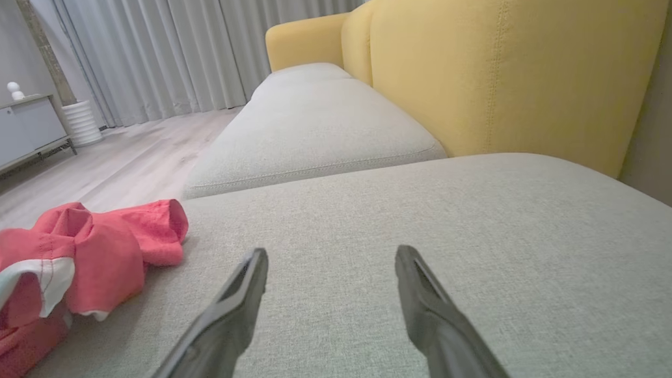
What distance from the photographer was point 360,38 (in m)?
1.773

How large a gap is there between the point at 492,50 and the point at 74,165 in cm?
285.0

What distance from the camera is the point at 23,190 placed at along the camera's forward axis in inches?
76.88

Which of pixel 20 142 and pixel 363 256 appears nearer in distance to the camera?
pixel 363 256

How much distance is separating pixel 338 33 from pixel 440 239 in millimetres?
2721

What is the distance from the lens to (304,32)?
8.878 feet

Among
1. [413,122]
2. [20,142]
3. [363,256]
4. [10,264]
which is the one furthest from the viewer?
[20,142]

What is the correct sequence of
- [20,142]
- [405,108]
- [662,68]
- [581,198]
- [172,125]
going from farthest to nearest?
[172,125] → [20,142] → [405,108] → [662,68] → [581,198]

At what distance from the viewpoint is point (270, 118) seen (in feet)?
2.985

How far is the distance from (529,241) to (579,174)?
0.196m

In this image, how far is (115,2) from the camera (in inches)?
128.79

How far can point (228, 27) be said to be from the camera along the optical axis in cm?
346.8

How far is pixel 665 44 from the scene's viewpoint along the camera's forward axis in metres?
0.545

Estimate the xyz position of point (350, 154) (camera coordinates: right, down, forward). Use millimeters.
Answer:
(28, -66, 641)

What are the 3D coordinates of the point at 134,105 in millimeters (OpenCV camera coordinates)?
(-2252, -930, 3640)

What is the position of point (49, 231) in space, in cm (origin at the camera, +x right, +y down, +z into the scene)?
(-18.9, 2.7, 20.0)

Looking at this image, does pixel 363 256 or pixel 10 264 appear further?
pixel 363 256

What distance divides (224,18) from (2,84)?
199.1 cm

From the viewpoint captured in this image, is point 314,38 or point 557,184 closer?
point 557,184

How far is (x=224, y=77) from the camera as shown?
11.857ft

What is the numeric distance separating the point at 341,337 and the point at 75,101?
3.790 meters

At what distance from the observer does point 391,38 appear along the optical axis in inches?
45.72

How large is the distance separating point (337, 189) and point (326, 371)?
252 millimetres
